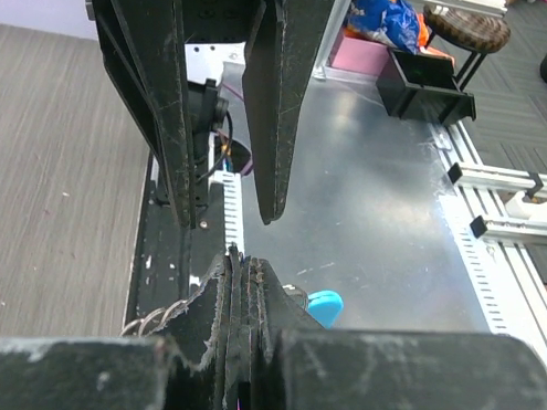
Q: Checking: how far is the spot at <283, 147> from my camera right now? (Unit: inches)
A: Its depth is about 5.7 inches.
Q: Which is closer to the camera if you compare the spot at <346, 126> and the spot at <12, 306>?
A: The spot at <12, 306> sits closer.
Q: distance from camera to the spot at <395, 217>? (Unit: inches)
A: About 26.4 inches.
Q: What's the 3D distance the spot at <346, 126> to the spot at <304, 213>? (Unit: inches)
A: approx 9.1 inches
